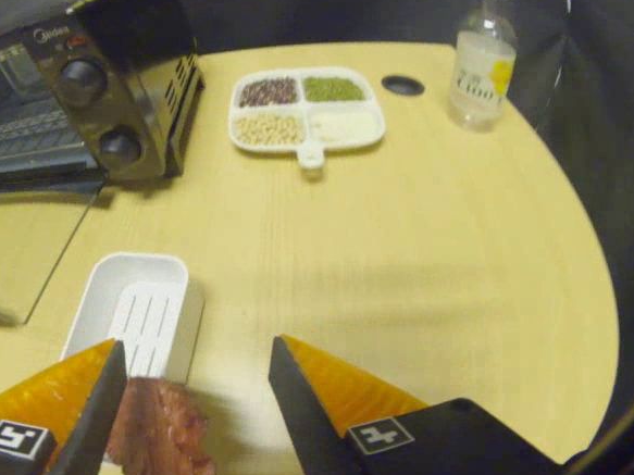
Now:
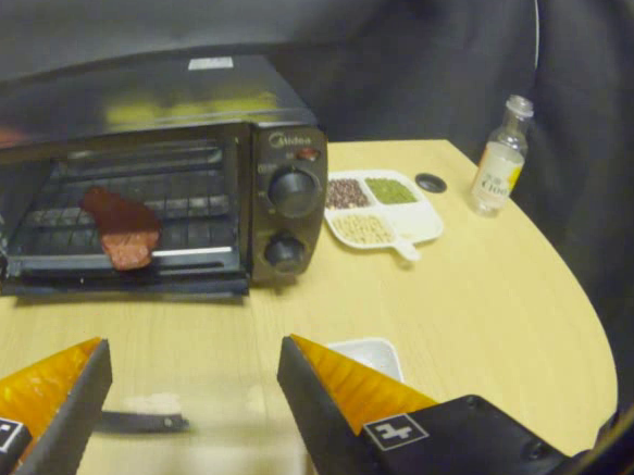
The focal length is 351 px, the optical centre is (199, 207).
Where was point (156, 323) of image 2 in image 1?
[38, 220]
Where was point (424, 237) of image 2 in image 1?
[355, 140]
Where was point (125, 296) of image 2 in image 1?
[30, 198]
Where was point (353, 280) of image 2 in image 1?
[235, 186]
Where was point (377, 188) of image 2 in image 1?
[316, 87]
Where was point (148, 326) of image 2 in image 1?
[31, 223]
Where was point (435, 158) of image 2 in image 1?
[421, 60]
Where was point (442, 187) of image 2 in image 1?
[417, 90]
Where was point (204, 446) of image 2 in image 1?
[19, 332]
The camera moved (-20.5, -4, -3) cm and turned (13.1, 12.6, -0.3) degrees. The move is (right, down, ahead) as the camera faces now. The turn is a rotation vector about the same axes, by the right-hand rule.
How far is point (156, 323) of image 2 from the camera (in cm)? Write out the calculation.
In image 1: (38, 220)
Lens distortion: too large to triangulate
Depth ≈ 32.5 cm
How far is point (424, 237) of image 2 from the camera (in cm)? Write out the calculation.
In image 1: (355, 140)
Lens distortion: too large to triangulate
Depth ≈ 35.8 cm
